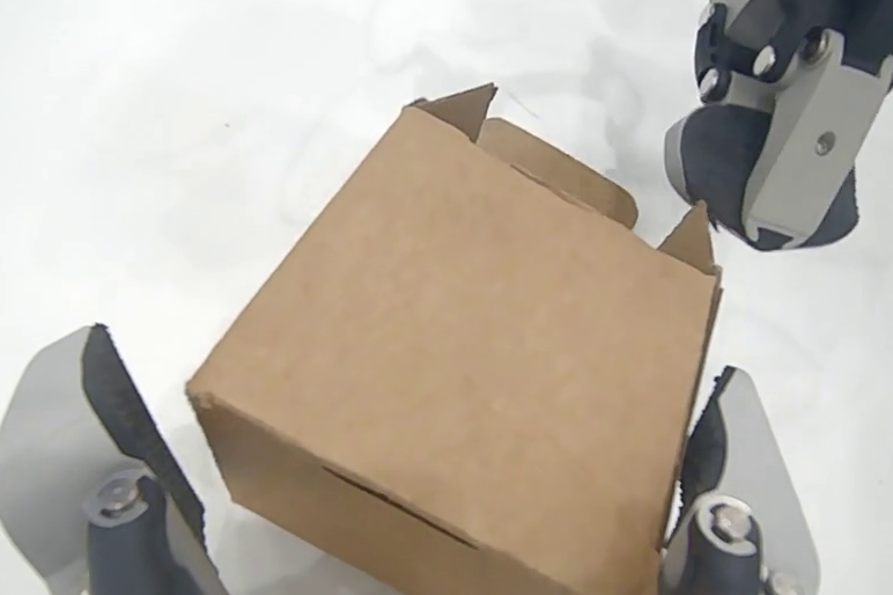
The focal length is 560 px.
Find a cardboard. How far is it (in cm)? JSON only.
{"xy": [455, 393], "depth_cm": 9.7}
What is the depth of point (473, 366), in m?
0.100
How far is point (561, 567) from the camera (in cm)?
8.6
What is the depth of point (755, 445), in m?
0.097
